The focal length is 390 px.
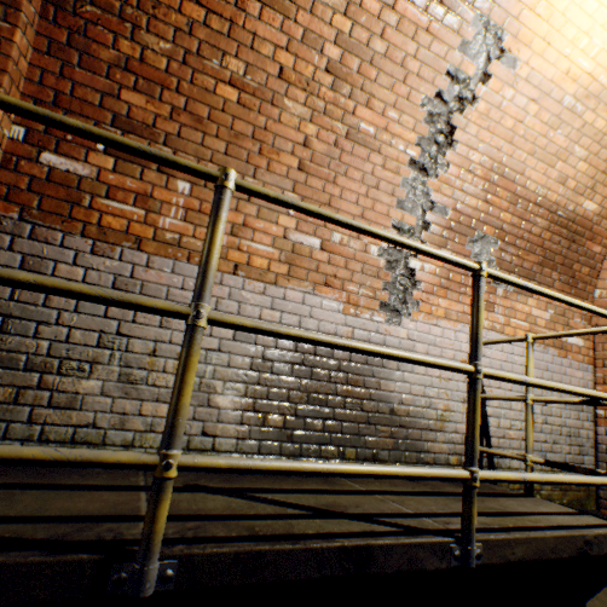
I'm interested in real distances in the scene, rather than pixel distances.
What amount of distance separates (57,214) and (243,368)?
1467mm

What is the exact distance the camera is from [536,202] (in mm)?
3830

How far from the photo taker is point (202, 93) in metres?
2.79

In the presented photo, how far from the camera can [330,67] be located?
2.95 metres

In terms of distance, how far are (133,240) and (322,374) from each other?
1598 millimetres

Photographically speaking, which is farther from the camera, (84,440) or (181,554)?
(84,440)

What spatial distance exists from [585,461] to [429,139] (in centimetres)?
379

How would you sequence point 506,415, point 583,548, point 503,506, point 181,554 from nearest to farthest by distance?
point 181,554 → point 583,548 → point 503,506 → point 506,415

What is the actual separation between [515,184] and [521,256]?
747mm

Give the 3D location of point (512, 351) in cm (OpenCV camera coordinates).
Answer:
(214, 49, 377)

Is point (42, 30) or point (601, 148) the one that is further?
point (601, 148)

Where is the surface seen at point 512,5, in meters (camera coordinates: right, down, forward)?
(1.59, -2.25, 2.87)

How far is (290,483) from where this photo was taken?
7.52 ft

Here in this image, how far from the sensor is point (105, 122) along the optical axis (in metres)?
2.62

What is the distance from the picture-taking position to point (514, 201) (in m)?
3.75

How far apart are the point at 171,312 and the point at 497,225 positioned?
353 cm

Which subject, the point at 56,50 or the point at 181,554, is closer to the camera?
the point at 181,554

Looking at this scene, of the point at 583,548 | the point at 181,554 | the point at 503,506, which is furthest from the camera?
the point at 503,506

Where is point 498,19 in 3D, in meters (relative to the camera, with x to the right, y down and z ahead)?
(1.52, -2.19, 2.93)

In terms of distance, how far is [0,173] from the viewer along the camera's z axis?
2.40 m

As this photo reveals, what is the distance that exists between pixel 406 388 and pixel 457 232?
61.9 inches

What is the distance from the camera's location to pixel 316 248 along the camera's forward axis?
10.1 ft

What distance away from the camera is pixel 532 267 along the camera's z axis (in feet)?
13.0
